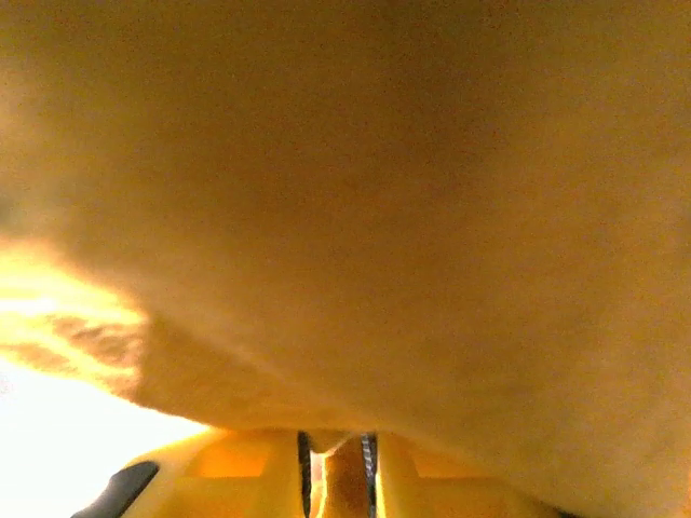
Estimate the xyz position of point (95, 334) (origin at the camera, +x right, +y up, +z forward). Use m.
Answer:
(-0.035, -0.010, 0.060)

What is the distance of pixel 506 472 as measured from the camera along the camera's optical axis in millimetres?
62

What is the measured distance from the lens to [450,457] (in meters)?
0.065

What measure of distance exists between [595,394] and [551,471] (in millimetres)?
15

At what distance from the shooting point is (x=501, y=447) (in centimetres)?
6.7

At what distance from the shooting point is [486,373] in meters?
0.063

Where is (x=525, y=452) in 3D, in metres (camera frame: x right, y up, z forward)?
(0.029, -0.029, 0.065)

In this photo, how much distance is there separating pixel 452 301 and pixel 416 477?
0.026m

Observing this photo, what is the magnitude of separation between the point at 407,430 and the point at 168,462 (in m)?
0.037

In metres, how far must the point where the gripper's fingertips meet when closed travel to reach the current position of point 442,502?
0.039

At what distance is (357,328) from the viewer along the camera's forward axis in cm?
6.1

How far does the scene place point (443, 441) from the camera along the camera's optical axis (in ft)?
0.212

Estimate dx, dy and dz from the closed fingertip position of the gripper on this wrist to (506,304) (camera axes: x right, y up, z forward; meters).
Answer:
(0.024, 0.028, -0.031)

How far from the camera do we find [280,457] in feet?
0.217

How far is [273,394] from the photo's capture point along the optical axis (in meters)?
0.065

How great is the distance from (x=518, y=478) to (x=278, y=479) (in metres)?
0.034

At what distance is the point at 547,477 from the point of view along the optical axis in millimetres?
60

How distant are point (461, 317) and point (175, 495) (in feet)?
0.155

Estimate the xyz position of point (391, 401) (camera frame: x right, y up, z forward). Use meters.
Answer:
(0.008, -0.021, 0.064)

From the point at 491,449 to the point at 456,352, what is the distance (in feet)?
0.059
